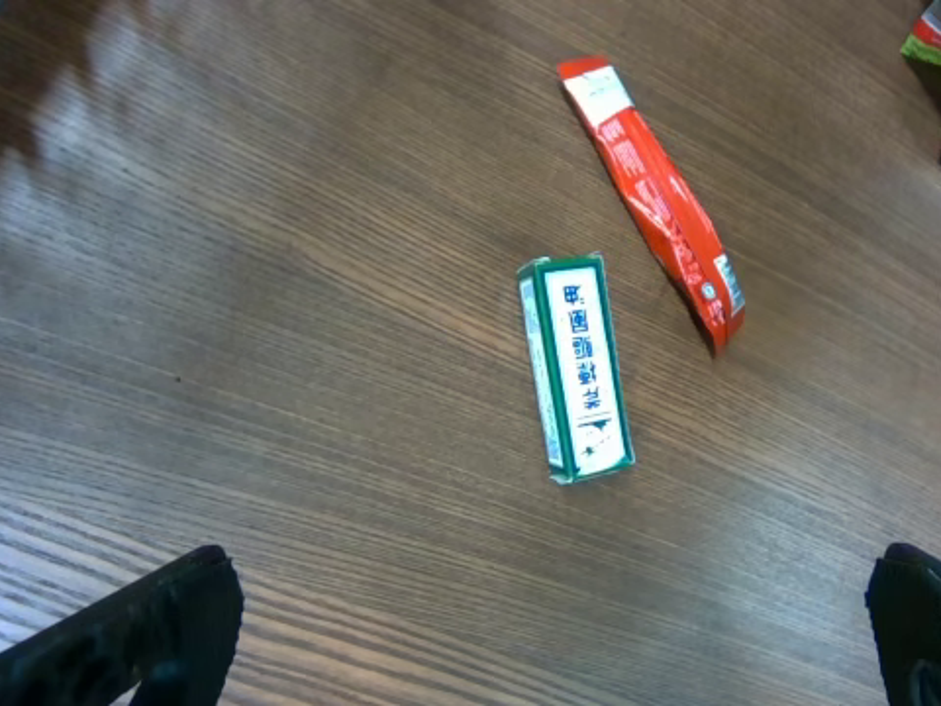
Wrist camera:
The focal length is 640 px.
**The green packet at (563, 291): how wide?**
36mm

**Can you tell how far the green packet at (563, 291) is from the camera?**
271mm

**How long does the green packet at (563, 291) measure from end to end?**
93mm

